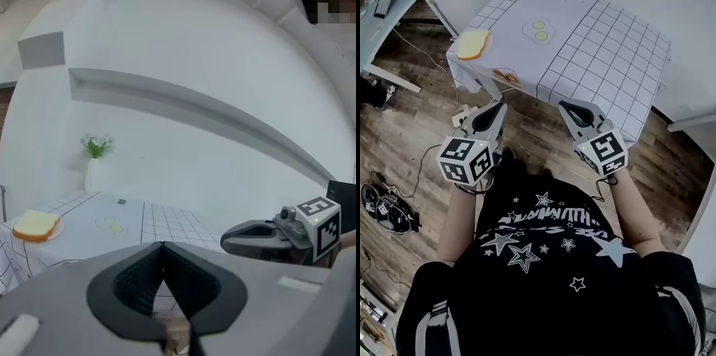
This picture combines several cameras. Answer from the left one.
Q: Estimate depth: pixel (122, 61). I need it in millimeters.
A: 557 mm
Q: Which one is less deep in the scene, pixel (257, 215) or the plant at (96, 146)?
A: The plant at (96, 146)
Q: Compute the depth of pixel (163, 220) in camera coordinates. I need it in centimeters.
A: 60.9 cm
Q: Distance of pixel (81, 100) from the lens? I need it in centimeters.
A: 66.2 cm
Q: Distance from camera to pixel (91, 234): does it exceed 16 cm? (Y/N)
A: Y
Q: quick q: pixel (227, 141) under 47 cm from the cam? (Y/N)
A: N
